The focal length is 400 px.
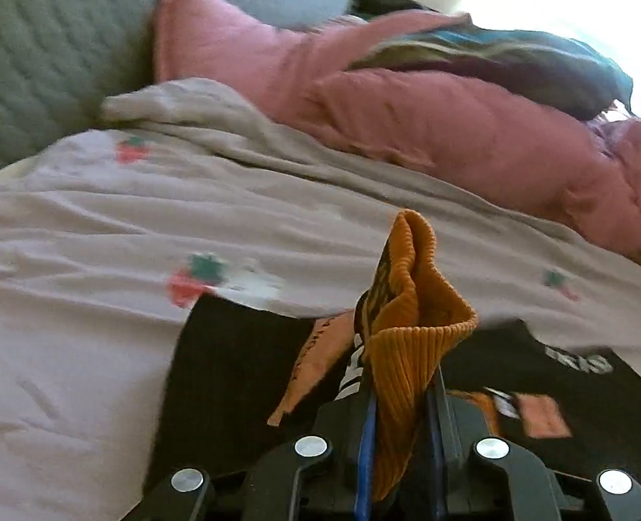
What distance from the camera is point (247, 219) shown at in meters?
0.398

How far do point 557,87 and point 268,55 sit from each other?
509 millimetres

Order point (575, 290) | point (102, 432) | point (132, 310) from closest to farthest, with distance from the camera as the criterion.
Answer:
point (102, 432) → point (132, 310) → point (575, 290)

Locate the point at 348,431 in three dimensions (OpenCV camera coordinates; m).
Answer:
(0.005, 0.037, 0.082)

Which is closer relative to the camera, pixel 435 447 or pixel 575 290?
pixel 435 447

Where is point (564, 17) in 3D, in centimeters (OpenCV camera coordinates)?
(164.6, -181.2, 209.5)

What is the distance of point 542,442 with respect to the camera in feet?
0.788

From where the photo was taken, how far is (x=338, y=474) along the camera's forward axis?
2.81 inches

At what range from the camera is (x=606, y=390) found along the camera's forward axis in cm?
30.1

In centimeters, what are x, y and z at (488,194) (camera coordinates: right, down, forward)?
(24.6, -10.0, 55.0)

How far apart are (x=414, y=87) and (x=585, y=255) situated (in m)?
0.366

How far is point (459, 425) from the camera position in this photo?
0.257ft

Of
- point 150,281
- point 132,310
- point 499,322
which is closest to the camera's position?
point 132,310

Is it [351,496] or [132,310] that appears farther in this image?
[132,310]

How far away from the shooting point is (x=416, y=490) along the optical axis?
0.597ft

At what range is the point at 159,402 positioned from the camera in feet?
0.722

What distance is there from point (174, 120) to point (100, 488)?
1.566 feet

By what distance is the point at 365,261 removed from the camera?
15.28 inches

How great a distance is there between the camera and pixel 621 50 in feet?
7.163

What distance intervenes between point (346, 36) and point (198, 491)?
30.26 inches

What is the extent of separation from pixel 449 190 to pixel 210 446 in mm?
470

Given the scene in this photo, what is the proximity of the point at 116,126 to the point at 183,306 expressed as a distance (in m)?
0.364

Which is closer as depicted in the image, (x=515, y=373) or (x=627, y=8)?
(x=515, y=373)
